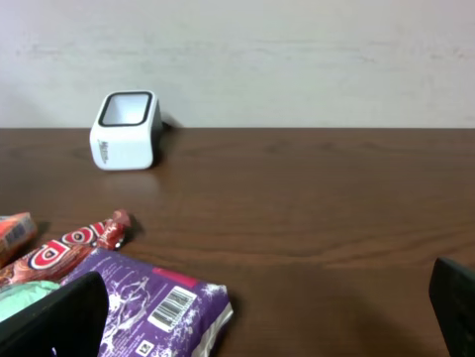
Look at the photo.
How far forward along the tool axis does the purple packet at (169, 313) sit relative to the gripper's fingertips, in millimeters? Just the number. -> 78
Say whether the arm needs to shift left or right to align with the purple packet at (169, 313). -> left
